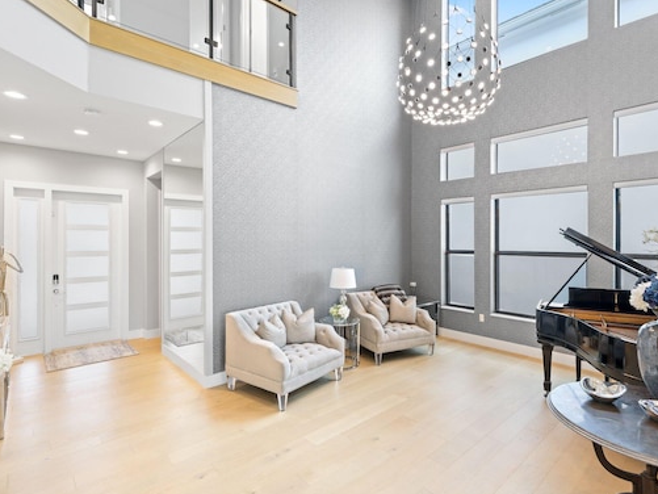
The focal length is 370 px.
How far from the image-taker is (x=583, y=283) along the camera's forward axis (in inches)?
195

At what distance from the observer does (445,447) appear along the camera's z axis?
3059 millimetres

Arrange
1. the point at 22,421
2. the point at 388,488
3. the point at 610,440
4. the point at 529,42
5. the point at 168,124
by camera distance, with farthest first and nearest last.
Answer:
the point at 529,42
the point at 168,124
the point at 22,421
the point at 388,488
the point at 610,440

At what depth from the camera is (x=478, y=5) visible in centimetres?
593

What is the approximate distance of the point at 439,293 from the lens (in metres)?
6.55

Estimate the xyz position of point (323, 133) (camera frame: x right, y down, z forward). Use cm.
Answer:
(-7, -171, 557)

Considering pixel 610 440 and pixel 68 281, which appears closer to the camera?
pixel 610 440

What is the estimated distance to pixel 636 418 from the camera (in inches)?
75.5

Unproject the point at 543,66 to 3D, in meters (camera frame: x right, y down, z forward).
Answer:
(3.13, -2.64, 5.19)

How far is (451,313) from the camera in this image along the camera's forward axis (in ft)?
21.0

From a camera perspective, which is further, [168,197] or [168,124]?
[168,197]

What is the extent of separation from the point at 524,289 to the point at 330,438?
3966mm

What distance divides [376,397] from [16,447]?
10.4 ft

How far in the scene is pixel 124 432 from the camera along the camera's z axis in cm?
343

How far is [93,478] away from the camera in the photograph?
280 cm

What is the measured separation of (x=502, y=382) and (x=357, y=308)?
2.12 meters

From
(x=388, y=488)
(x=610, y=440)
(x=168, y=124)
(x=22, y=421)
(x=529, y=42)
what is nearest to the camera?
(x=610, y=440)

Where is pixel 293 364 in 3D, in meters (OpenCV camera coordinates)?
(-0.36, 1.23, 3.96)

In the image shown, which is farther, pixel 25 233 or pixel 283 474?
pixel 25 233

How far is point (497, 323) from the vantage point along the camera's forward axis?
574 cm

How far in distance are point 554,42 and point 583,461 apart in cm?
542

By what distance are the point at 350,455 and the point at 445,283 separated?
4.24 metres

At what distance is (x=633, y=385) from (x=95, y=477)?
3.85 meters
